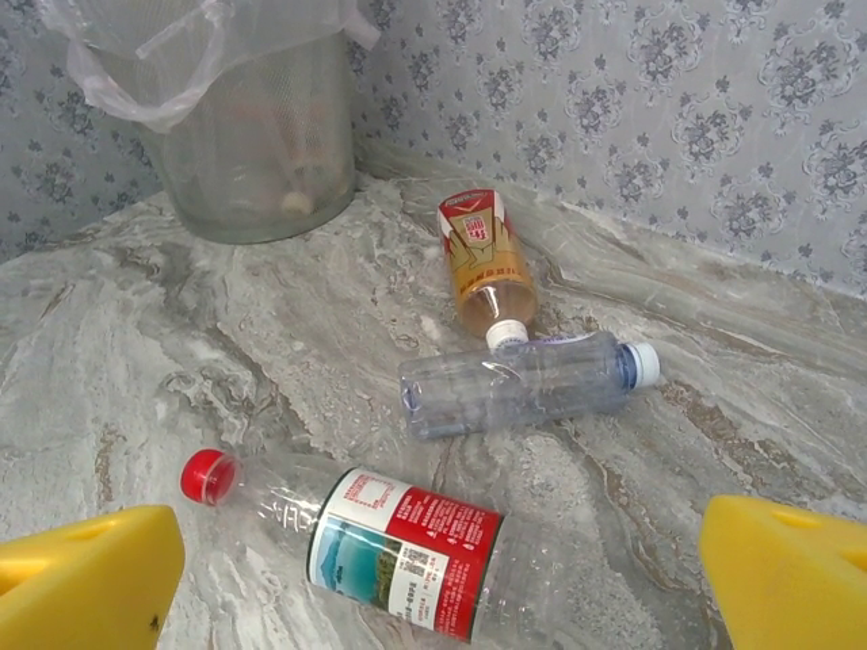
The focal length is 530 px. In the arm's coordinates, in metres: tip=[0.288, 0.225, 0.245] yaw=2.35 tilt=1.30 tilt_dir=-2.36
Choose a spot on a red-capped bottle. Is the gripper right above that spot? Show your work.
Red-capped bottle: at (393, 547)
Going straight down, the gripper lands: below the image
Offset right in the image ≈ -0.029 m
Offset up in the image ≈ 0.080 m
Image right, in the arm's axes = (cos(yaw), sin(yaw)) = (cos(2.35), sin(2.35)) = (-0.703, 0.711)
Image up, in the arm's axes = (-sin(yaw), cos(yaw)) = (-0.711, -0.703)
Move = offset right × image right + offset up × image up = -0.029 × (-0.703, 0.711) + 0.080 × (-0.711, -0.703) = (-0.036, -0.077) m
New position = tip + move = (0.288, 0.225) + (-0.036, -0.077) = (0.252, 0.148) m
Length of the move = √((-0.036)² + (-0.077)²) = 0.085 m
Lined up (within 0.02 m)? 0.085 ≥ 0.02, so no
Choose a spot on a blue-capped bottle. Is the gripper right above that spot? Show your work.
Blue-capped bottle: at (522, 385)
Going straight down, the gripper lands: below the image
Offset right in the image ≈ 0.050 m
Offset up in the image ≈ 0.195 m
Image right, in the arm's axes = (cos(yaw), sin(yaw)) = (cos(2.35), sin(2.35)) = (-0.703, 0.711)
Image up, in the arm's axes = (-sin(yaw), cos(yaw)) = (-0.711, -0.703)
Move = offset right × image right + offset up × image up = 0.050 × (-0.703, 0.711) + 0.195 × (-0.711, -0.703) = (-0.174, -0.102) m
New position = tip + move = (0.288, 0.225) + (-0.174, -0.102) = (0.114, 0.123) m
Length of the move = √((-0.174)² + (-0.102)²) = 0.202 m
Lined up (within 0.02 m)? 0.202 ≥ 0.02, so no
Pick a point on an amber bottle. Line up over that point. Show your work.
Amber bottle: at (484, 264)
Going straight down, the gripper lands: below the image
Offset right in the image ≈ 0.034 m
Offset up in the image ≈ 0.301 m
Image right, in the arm's axes = (cos(yaw), sin(yaw)) = (cos(2.35), sin(2.35)) = (-0.703, 0.711)
Image up, in the arm's axes = (-sin(yaw), cos(yaw)) = (-0.711, -0.703)
Move = offset right × image right + offset up × image up = 0.034 × (-0.703, 0.711) + 0.301 × (-0.711, -0.703) = (-0.238, -0.187) m
New position = tip + move = (0.288, 0.225) + (-0.238, -0.187) = (0.050, 0.038) m
Length of the move = √((-0.238)² + (-0.187)²) = 0.303 m
Lined up already (within 0.02 m)? 0.303 ≥ 0.02, so no
